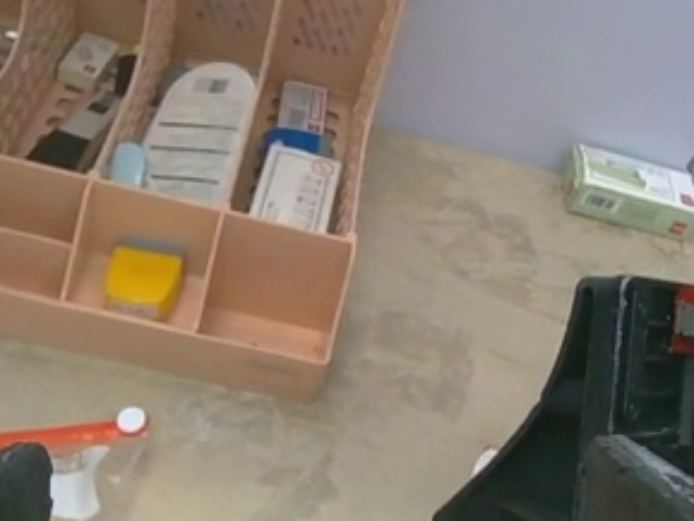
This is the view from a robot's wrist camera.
Input: distance from camera to the spot at pixel (608,337)?
(1) 46.6 cm
(2) 145.8 cm
(3) 26.4 cm
(4) 82.5 cm
Output: (3) 26.4 cm
Input: the depth at the spot at pixel (190,37)?
(1) 78.0 cm
(2) 126.7 cm
Output: (1) 78.0 cm
Input: camera to the spot at pixel (308,166) distance pls
(1) 69.2 cm
(2) 42.1 cm
(3) 25.6 cm
Output: (1) 69.2 cm
Input: From the camera, how far is the spot at pixel (359,171)?
(1) 30.7 cm
(2) 44.1 cm
(3) 63.3 cm
Output: (3) 63.3 cm
